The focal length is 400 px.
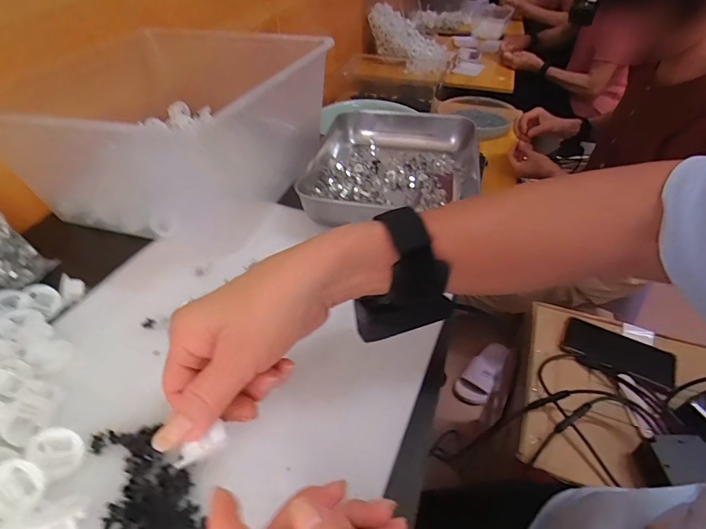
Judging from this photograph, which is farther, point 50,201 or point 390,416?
point 50,201

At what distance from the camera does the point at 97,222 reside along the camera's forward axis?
458 mm

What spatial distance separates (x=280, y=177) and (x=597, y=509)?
0.467 metres

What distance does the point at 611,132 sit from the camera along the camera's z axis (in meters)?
0.870

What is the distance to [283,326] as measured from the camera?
0.217 metres

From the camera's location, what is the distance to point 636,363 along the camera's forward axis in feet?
2.041

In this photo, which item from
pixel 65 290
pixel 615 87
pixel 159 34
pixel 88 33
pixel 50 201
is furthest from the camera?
pixel 615 87

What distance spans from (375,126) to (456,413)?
83.3 cm

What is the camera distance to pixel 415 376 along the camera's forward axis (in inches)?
12.28

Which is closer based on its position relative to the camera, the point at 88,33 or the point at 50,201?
the point at 50,201

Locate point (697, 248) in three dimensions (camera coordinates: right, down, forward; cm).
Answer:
(19.1, -0.9, 22.1)

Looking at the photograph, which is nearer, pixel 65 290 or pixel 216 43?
pixel 65 290

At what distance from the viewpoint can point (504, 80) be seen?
5.256 feet

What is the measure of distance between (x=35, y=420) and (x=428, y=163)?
19.94 inches

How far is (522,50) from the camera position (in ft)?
5.540

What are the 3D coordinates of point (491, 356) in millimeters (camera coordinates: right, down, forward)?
(386, 256, 1112)

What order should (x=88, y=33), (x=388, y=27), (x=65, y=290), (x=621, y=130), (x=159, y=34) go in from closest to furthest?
(x=65, y=290)
(x=88, y=33)
(x=159, y=34)
(x=621, y=130)
(x=388, y=27)

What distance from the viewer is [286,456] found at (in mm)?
277

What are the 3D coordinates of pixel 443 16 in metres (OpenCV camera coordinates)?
(0.488, -1.345, 2.159)

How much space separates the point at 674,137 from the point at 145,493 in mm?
869

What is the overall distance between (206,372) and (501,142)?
115.2 centimetres

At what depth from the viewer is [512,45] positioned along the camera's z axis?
5.827 ft

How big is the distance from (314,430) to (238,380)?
106 millimetres
